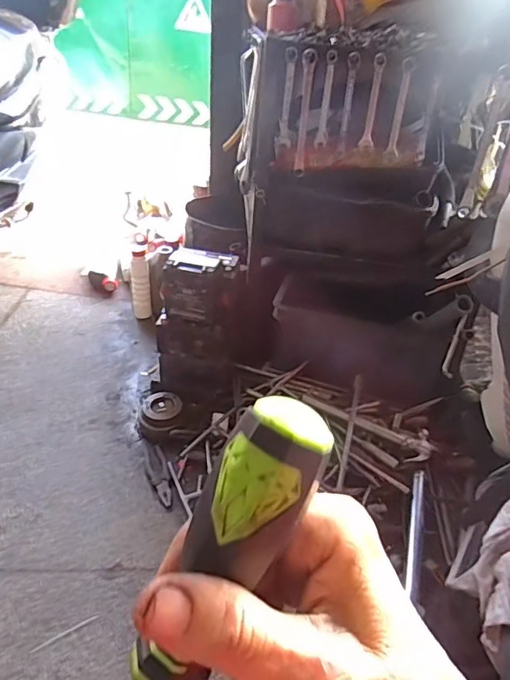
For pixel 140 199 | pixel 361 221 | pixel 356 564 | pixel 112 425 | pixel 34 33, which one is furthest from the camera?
pixel 140 199

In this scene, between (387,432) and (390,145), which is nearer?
(390,145)

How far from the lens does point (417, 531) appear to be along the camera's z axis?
947 millimetres

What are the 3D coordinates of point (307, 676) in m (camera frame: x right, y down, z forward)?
(0.015, 0.098, 0.151)

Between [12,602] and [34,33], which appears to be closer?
[12,602]

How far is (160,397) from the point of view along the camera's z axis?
3.810ft

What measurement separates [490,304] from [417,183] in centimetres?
34.1

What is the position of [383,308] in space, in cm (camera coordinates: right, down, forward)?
(29.1, -7.2, 113.5)

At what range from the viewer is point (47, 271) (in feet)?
5.75

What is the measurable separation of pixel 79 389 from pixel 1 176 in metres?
0.80

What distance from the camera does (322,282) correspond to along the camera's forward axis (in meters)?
1.14

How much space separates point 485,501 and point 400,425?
24.1 centimetres

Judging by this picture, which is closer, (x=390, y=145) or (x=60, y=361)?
(x=390, y=145)

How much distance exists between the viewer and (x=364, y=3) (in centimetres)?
108.2

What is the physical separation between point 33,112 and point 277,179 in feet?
3.61

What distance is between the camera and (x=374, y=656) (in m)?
0.16

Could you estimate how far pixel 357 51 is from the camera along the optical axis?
877 millimetres

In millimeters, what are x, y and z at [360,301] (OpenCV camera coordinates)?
(240, -88, 1137)

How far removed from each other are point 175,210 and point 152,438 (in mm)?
1340

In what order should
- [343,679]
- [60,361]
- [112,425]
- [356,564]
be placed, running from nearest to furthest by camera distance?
[343,679], [356,564], [112,425], [60,361]

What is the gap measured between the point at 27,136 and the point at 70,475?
47.33 inches

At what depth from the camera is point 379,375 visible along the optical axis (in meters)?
1.17

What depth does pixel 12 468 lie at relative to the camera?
1.05m
